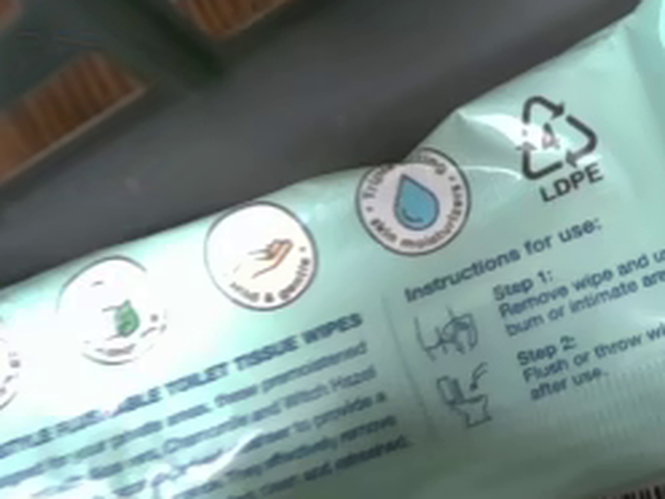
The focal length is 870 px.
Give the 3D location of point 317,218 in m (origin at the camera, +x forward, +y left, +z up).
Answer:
(0.108, 0.001, 0.004)

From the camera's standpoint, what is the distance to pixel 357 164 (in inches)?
5.00

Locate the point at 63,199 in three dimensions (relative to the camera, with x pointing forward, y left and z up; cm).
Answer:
(13.3, 3.7, 0.6)

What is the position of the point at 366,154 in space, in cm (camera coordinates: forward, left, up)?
(12.7, -0.5, 1.3)

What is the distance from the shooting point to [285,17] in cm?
12.2

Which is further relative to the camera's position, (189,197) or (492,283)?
(189,197)

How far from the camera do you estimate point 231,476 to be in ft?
0.352

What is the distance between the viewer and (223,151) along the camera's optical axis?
131mm

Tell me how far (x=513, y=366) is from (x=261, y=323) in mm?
31

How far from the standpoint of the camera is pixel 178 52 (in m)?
0.119

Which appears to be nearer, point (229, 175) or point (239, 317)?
point (239, 317)

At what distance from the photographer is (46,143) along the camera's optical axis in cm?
12.4

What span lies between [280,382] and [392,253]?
0.020 metres

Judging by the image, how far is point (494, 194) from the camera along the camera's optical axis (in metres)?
0.103

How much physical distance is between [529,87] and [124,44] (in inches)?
1.91

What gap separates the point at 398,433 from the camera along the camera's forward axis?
10.3 cm

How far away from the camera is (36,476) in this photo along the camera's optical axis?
11.4 cm

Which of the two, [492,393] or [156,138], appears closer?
[492,393]

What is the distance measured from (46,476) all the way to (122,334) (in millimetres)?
20

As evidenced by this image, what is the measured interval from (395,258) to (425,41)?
0.036 m

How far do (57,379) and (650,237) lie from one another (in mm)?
74
